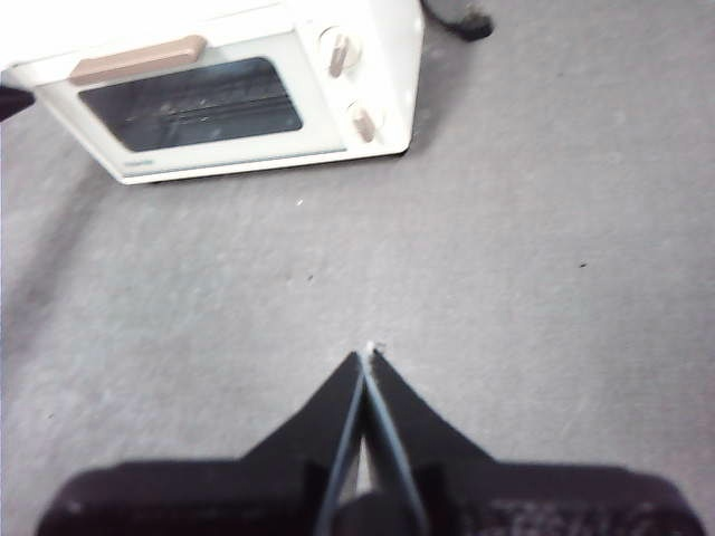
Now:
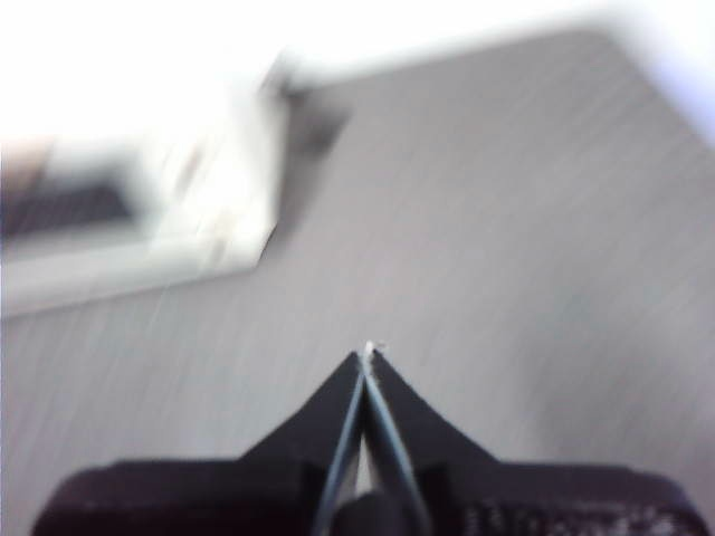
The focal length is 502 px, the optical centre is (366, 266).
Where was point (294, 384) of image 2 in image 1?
[429, 291]
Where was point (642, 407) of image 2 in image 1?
out of view
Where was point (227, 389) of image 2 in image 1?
[363, 288]
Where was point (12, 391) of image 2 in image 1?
[173, 271]
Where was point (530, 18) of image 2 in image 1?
out of view
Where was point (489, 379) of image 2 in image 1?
[652, 308]
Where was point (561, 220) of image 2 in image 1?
out of view
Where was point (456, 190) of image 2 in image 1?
[630, 90]
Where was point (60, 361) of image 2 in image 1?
[214, 247]
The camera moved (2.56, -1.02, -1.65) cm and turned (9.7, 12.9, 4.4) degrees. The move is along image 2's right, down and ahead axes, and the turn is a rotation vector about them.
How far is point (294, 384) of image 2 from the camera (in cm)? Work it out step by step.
Same point in image 1: (429, 291)
Lens distortion: small
With the camera's turn undone = (429, 291) rotated by (-9.7, -12.9, -4.4) degrees = (321, 377)
Shift in x = 321 - 294 = 27 px
Pixels from centre = 321 - 366 = -45 px
Depth = (focal length × move right - pixels from centre × move ahead) / shift = (502 × 2.56 - (-45) × (-1.65)) / 27 = (1285.12 - 74.25) / 27 = 1210.87 / 27 = 44.8 cm
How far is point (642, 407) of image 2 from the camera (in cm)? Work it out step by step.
Same point in image 1: out of view, so can't triangulate
Depth by eye ≈ 39.8 cm
